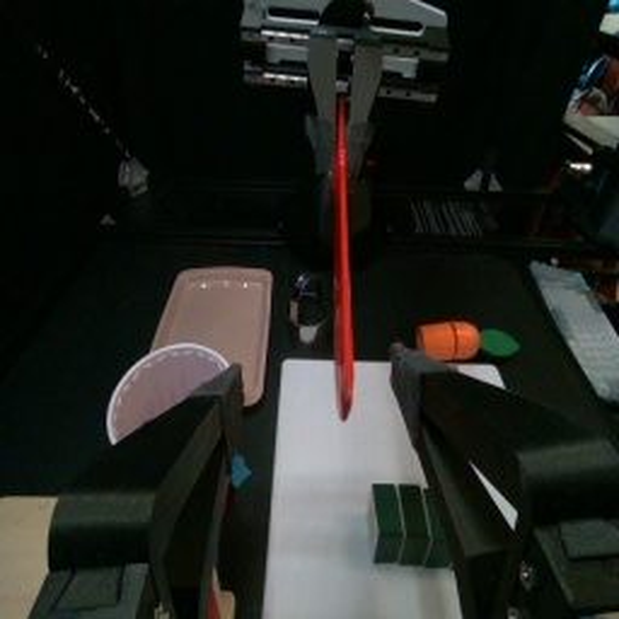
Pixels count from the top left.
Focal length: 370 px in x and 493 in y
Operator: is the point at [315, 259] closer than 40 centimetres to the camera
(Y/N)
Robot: N.
